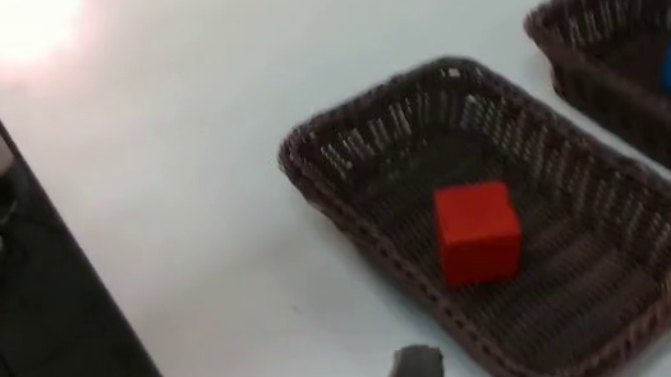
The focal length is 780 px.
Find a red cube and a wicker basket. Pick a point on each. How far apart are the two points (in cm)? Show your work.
Red cube: at (478, 224), depth: about 50.7 cm
Wicker basket: at (623, 252), depth: about 55.2 cm
Offset in the image plane: about 10.8 cm
Depth offset = 55.2 - 50.7 = 4.5 cm
Total distance = sqrt(offset in the image plane^2 + depth offset^2) = sqrt(10.8^2 + 4.5^2) = 11.7 cm
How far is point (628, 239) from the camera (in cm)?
55.3
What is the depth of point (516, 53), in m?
0.755
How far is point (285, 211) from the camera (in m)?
0.605
